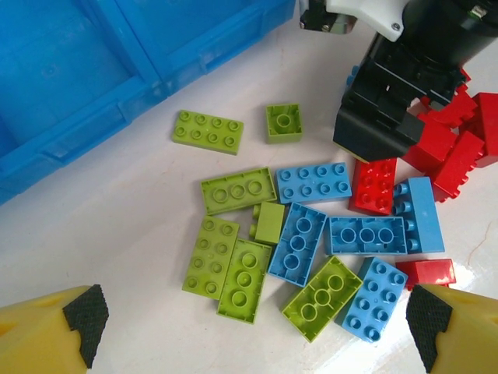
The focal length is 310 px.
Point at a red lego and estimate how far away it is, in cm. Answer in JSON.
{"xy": [374, 177], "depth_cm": 27.2}
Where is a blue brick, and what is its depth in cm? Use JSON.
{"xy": [291, 262], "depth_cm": 25.2}
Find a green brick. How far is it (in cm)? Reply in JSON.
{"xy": [334, 284], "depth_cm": 24.9}
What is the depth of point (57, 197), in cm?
28.1
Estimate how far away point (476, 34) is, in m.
0.167
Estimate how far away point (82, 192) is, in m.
0.282
